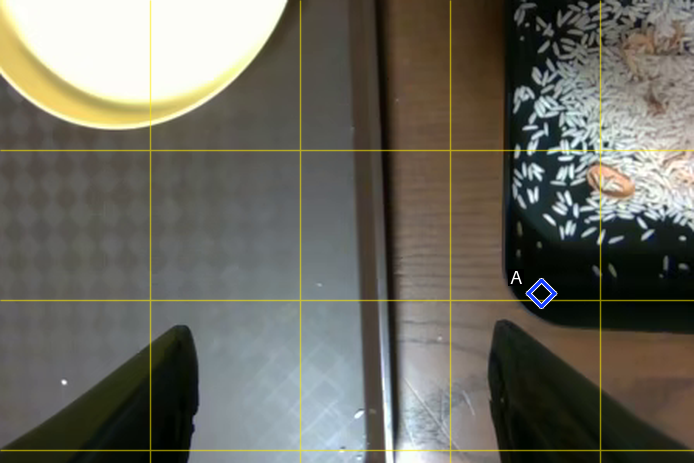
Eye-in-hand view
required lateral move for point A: right
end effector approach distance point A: 0.11m
